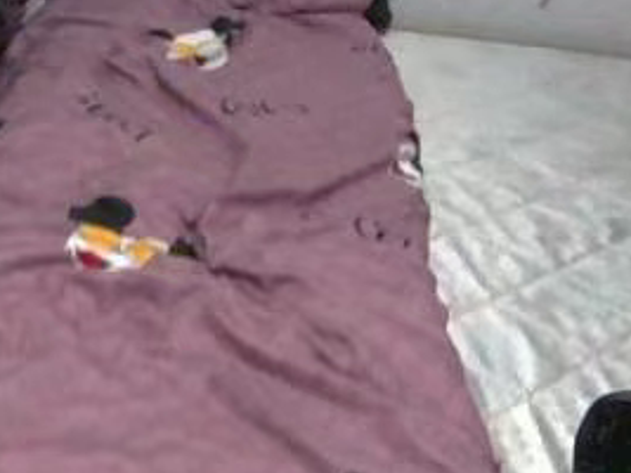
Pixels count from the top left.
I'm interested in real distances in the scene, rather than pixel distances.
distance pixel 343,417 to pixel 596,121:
72.9 cm
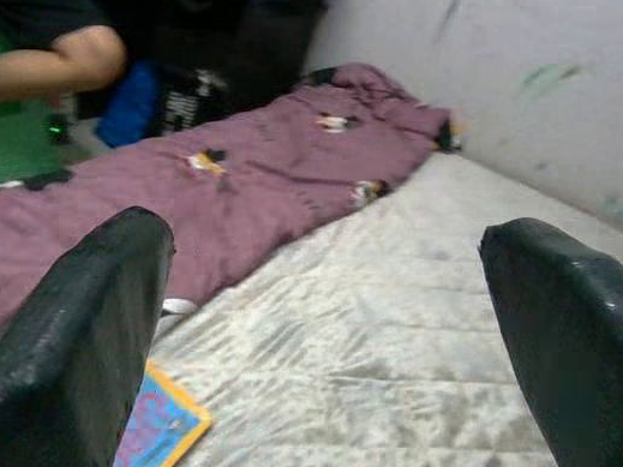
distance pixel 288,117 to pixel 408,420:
80.7 cm
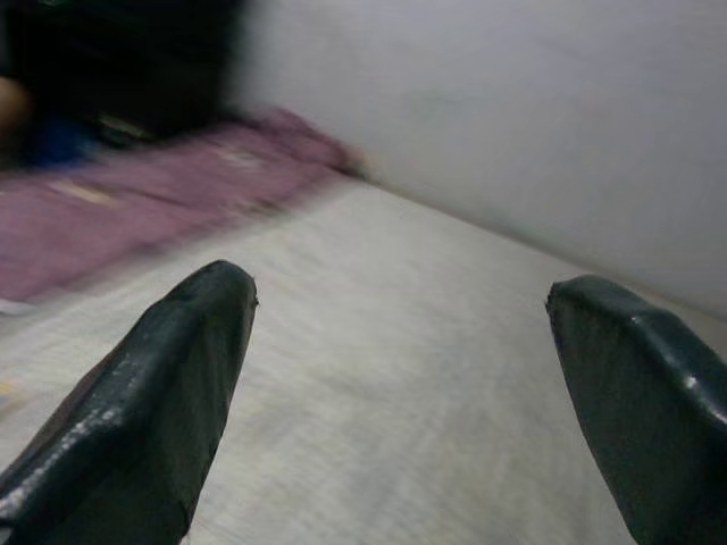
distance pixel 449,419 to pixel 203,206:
66.3 cm
